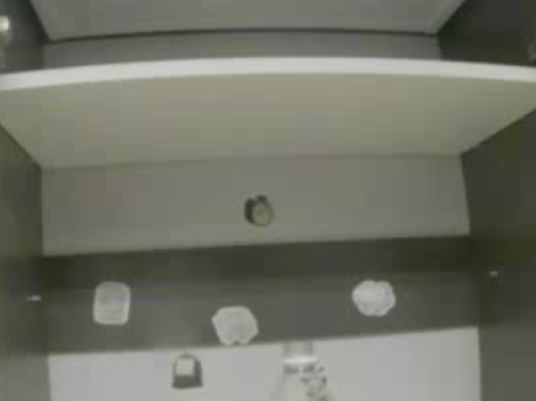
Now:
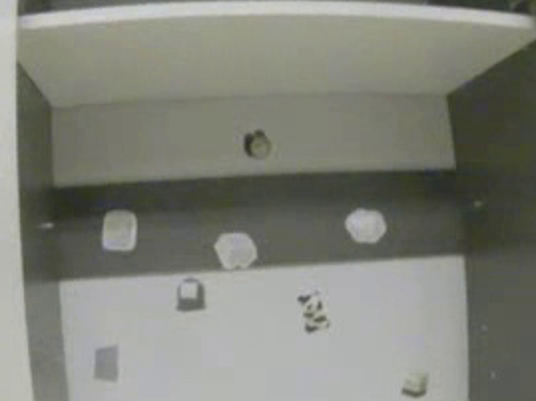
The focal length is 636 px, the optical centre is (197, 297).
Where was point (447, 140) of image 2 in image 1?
[461, 205]
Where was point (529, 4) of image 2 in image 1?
out of view
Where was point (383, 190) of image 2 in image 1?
[392, 259]
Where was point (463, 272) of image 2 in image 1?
[477, 345]
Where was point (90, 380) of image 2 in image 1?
out of view
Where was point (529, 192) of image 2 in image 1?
out of view
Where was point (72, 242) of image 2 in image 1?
[61, 315]
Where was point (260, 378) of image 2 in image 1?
out of view
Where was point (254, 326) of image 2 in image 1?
out of view
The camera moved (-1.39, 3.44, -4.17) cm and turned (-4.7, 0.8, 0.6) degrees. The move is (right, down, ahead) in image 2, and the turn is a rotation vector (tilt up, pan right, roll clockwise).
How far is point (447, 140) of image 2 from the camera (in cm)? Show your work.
In image 1: (461, 205)
Lens distortion: too large to triangulate
Depth by eye ≈ 72.2 cm
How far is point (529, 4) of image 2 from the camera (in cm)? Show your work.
In image 1: out of view, so can't triangulate
Depth by eye ≈ 48.1 cm
